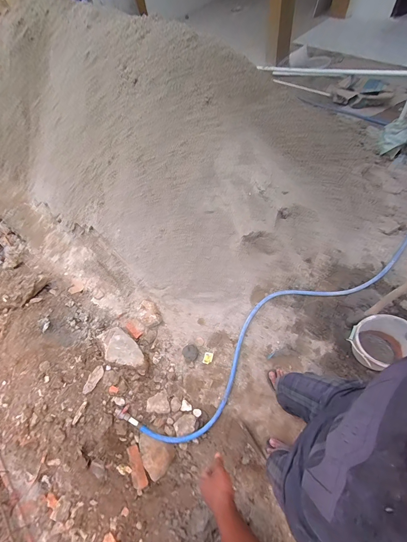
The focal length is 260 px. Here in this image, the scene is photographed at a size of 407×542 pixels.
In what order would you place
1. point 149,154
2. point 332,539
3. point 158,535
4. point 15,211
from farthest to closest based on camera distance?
point 15,211
point 149,154
point 158,535
point 332,539

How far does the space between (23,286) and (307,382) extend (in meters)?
1.567

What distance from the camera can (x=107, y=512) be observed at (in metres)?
1.217

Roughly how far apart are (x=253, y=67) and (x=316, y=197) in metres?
0.914

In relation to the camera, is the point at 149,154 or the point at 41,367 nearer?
the point at 41,367

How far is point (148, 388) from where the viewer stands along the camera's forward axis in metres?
1.391

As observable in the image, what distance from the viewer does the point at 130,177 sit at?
61.90 inches

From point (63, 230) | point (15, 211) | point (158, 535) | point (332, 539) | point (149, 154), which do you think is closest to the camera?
point (332, 539)

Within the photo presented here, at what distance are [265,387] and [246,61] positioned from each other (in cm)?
189.3

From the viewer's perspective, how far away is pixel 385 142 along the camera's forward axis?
1.868m

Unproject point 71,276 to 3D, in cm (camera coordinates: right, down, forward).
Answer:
(-89.6, 3.4, 176.8)

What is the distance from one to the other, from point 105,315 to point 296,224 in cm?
130.3

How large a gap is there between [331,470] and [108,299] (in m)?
1.544

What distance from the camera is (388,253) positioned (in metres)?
1.571

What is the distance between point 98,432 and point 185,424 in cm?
41.5

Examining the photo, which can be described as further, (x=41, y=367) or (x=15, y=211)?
(x=15, y=211)

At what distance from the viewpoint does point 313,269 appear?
5.171 ft

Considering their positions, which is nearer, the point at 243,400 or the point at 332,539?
the point at 332,539

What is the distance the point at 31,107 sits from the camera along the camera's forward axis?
219.1 cm

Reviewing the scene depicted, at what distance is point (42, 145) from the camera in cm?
214.3

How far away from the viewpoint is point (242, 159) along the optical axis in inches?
56.60

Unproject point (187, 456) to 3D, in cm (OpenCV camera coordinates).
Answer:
(-7.5, 90.3, 126.6)

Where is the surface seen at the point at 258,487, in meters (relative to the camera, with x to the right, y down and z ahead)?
(0.243, 0.954, 1.149)
